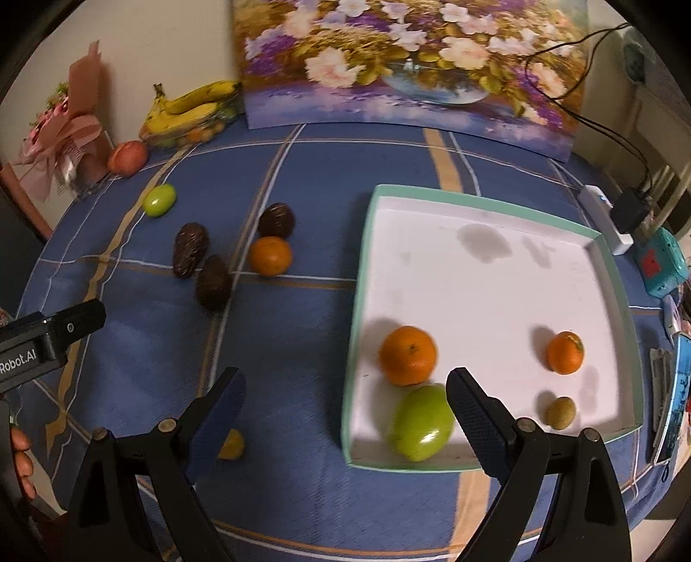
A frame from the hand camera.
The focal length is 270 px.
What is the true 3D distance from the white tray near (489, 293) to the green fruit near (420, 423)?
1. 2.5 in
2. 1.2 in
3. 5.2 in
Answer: 3. 5.2 in
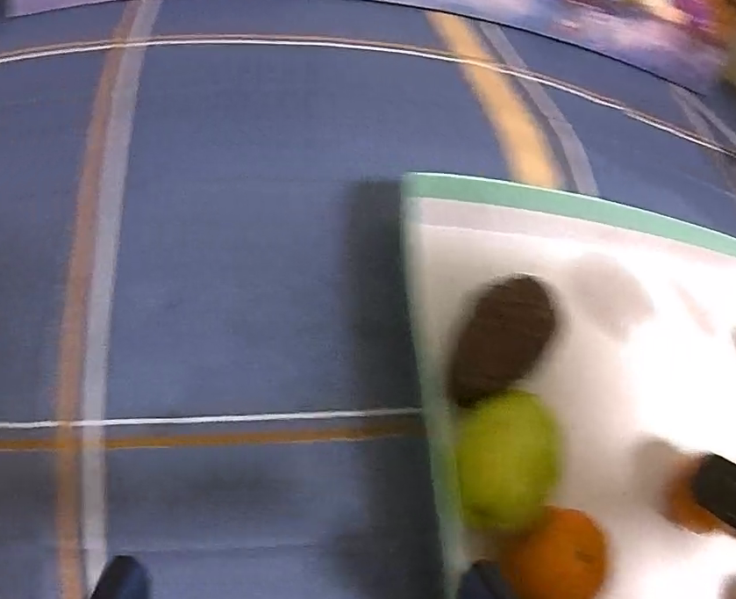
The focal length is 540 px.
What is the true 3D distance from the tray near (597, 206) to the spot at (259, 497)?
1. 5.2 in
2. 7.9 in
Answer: 2. 7.9 in
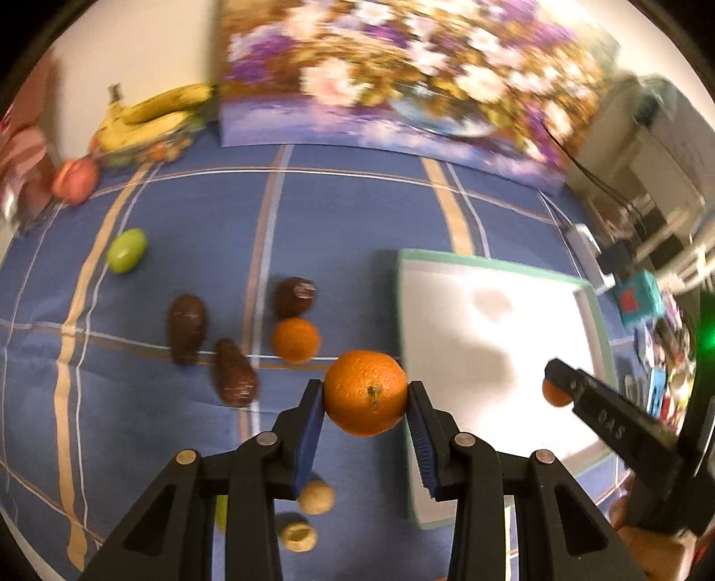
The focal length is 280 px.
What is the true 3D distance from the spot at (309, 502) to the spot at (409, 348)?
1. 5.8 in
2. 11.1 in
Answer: 1. 5.8 in
